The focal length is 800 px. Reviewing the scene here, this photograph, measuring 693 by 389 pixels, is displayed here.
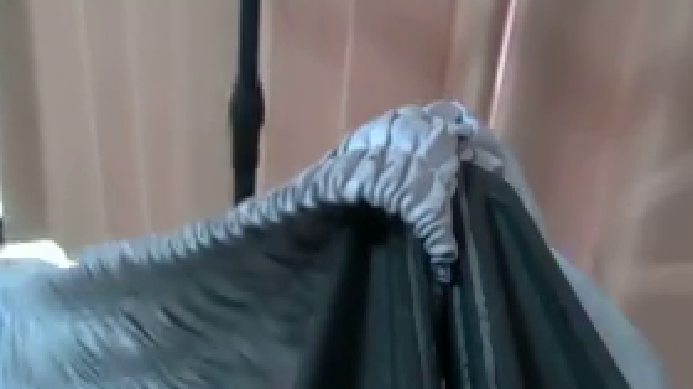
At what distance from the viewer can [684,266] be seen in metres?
0.778

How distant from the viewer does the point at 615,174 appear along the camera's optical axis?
78.6 cm

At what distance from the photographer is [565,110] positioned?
2.664 ft

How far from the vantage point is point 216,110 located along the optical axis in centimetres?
118.0

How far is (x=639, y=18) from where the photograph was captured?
723mm

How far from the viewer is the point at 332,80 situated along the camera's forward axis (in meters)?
1.007

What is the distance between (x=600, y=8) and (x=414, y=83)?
235 millimetres

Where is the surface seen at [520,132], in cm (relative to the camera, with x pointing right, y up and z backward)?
(19.2, 6.7, -86.2)

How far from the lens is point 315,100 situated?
103.0cm

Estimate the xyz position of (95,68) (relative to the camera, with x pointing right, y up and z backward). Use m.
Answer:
(-0.420, 0.213, -1.365)

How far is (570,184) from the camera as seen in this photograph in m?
0.831

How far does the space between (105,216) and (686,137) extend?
110.0 cm

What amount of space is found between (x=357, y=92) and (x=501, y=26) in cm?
23.7

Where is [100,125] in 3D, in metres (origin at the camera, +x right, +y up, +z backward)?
(-0.428, 0.121, -1.414)

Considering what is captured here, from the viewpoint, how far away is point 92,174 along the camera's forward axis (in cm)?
148.8
